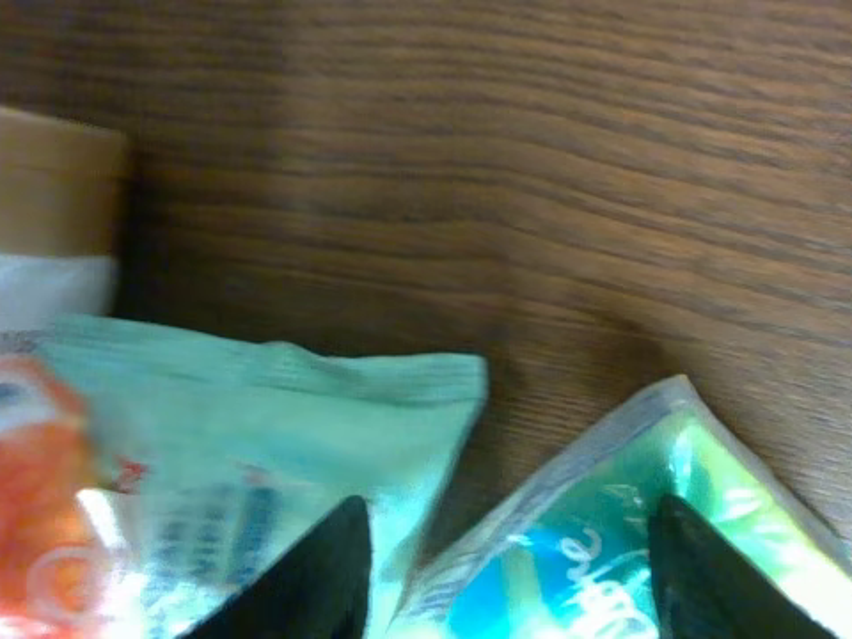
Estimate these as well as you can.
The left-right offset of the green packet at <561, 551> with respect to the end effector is 0.01 m to the right.
